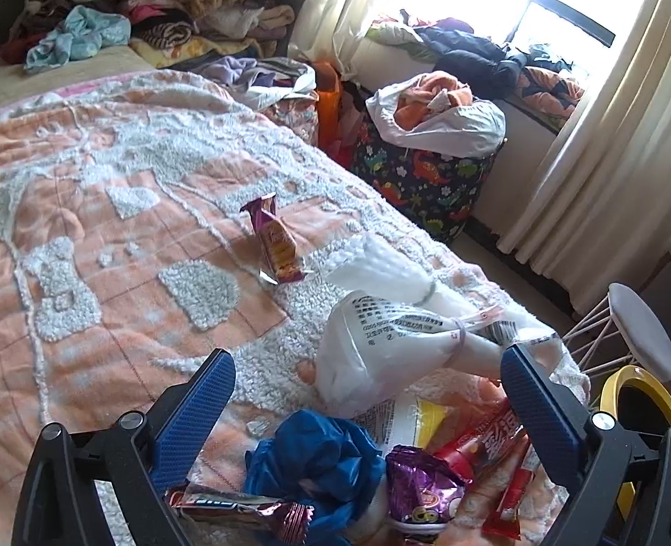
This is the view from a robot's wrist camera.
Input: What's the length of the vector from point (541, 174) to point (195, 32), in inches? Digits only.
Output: 62.7
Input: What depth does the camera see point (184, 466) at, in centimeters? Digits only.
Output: 7.0
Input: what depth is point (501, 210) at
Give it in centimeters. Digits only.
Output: 127.9
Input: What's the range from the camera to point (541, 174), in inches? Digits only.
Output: 41.0
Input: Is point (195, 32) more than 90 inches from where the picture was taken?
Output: No.
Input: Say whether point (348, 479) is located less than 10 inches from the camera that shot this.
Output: Yes.
